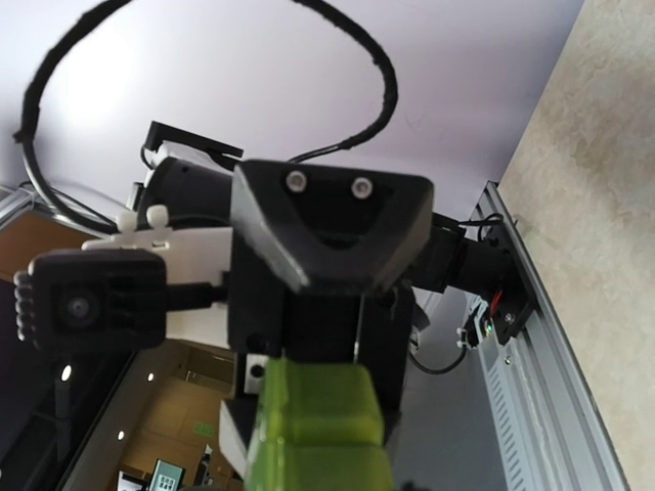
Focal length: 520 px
depth check: pixel (559, 444) beyond pixel (222, 45)? Answer: no
Need the closer of pixel (505, 356) and pixel (193, 88) to the camera. Answer: Pixel (505, 356) is closer.
the depth at pixel (291, 17) in cm? Answer: About 67.9 centimetres.
Farther one, pixel (570, 380) or pixel (506, 38)? Answer: Pixel (506, 38), it's more distant.
Could you tell me how far apart pixel (193, 88) and pixel (570, 380) really are in cm? Answer: Roughly 63.8 centimetres in a straight line.
